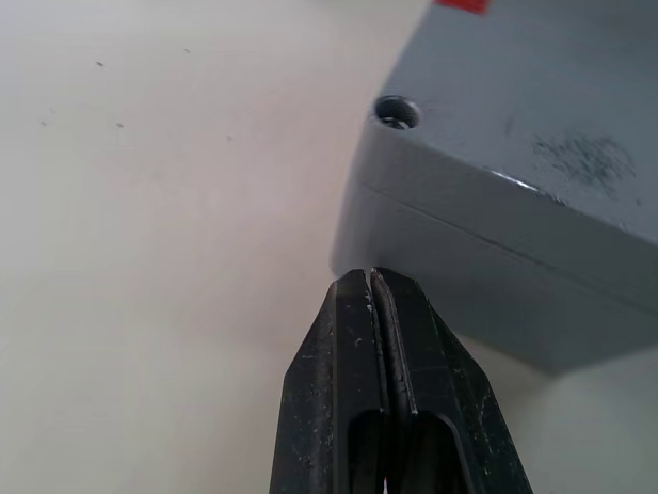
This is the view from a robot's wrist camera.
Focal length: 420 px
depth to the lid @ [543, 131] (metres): 0.069
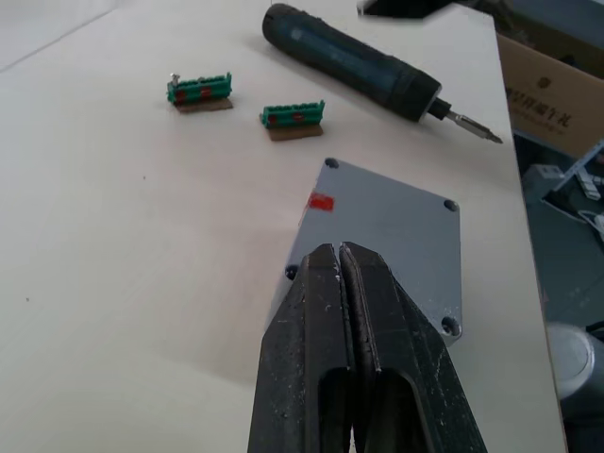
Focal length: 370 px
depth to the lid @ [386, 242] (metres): 0.159
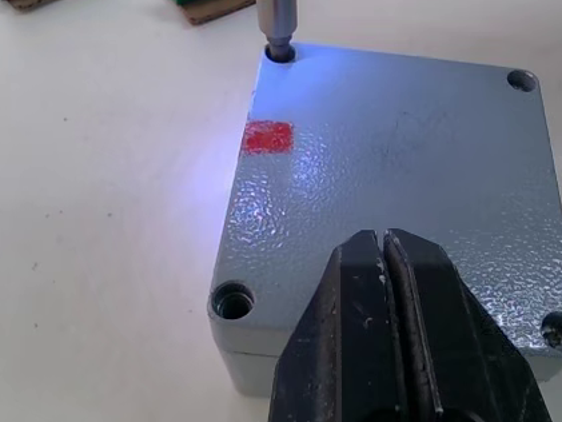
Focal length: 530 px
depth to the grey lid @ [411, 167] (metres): 0.115
